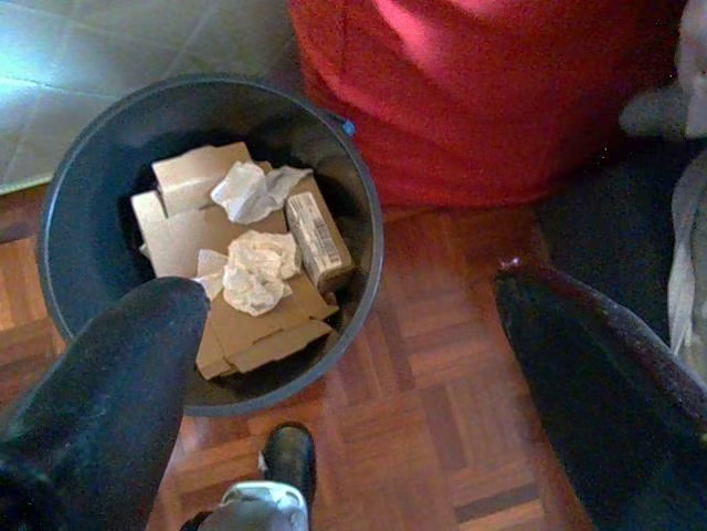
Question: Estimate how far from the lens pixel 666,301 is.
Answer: 434 millimeters

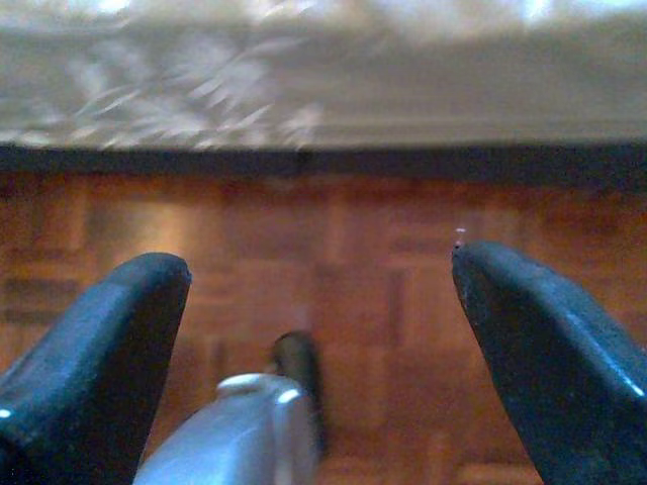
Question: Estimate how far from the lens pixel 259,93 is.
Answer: 361 millimeters

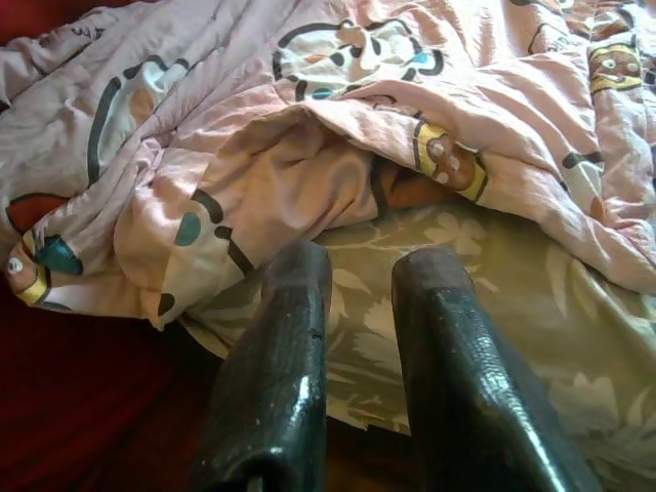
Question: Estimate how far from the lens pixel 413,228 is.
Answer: 353 millimeters

